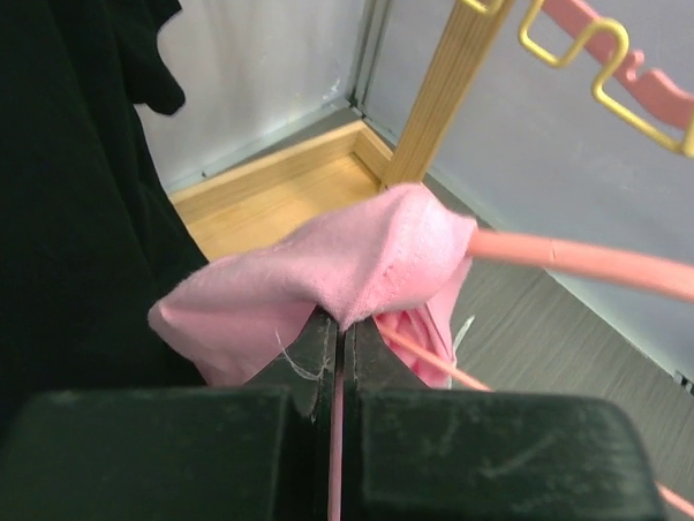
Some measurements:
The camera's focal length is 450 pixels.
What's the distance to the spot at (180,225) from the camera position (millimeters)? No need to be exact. 424 mm.
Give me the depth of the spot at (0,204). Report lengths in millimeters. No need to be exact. 207 mm.
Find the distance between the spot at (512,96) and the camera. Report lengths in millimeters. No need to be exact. 599 mm.
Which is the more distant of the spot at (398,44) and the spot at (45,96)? The spot at (398,44).
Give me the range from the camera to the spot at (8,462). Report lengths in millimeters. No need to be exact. 31 mm.
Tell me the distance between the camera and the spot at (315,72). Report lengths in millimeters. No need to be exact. 684 mm.
